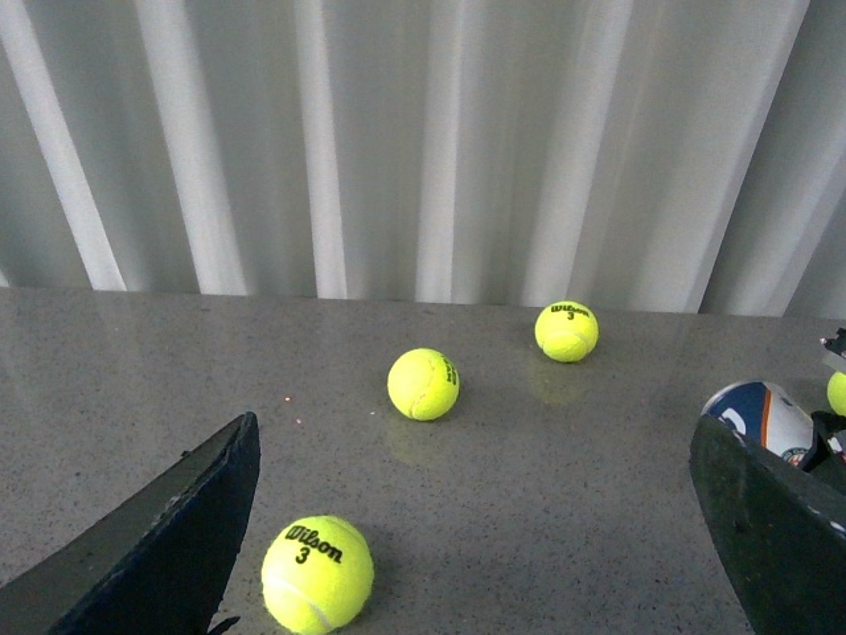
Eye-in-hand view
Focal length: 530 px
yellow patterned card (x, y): Yellow patterned card not found
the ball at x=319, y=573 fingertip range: 0.248 m
